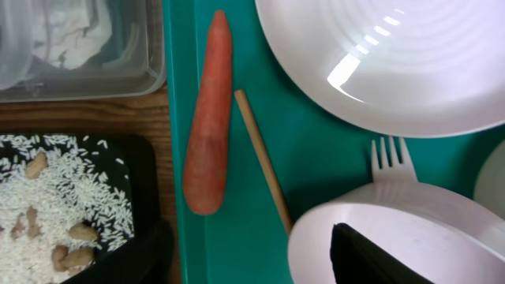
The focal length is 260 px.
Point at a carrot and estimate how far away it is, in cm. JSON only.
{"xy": [203, 178], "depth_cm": 16.2}
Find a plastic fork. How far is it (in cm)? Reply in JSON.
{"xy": [398, 172], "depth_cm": 16.0}
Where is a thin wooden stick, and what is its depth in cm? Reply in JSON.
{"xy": [241, 98], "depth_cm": 17.2}
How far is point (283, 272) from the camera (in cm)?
19.2
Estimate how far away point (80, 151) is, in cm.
20.4
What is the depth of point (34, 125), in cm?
21.2
